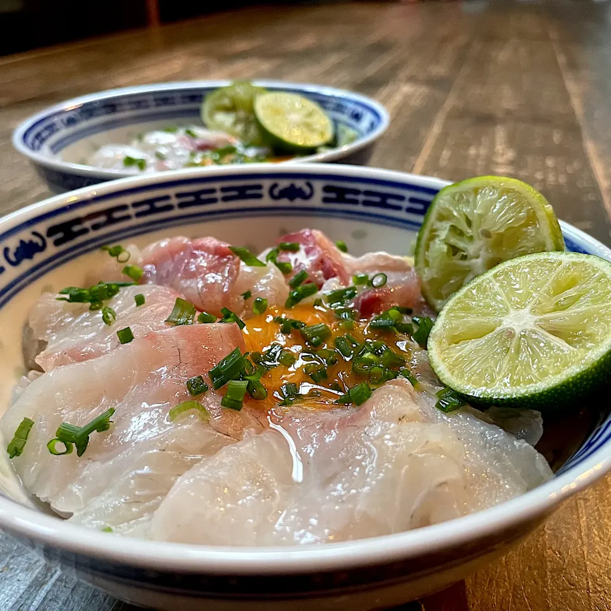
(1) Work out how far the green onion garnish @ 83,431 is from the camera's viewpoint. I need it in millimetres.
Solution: 161 millimetres
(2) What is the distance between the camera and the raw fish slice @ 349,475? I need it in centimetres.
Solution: 15.4 centimetres
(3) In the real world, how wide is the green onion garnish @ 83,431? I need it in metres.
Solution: 0.003 metres
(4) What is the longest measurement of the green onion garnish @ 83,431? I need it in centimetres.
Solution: 1.3 centimetres
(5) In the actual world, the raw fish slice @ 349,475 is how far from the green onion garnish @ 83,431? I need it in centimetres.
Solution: 4.8 centimetres
